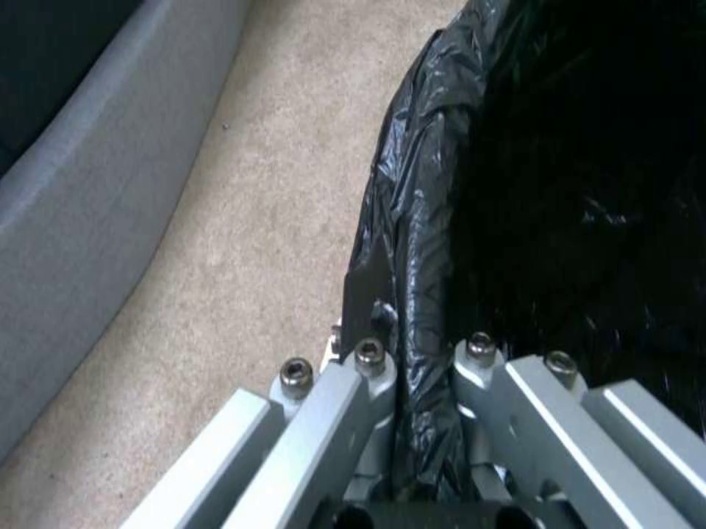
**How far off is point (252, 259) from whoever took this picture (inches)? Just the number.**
19.7

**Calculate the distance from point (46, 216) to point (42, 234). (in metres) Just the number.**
0.015

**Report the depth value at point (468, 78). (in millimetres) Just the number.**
138

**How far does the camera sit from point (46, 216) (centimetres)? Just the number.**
38.5

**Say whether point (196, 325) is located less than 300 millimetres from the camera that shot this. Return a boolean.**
false

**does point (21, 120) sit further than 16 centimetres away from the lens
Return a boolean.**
true

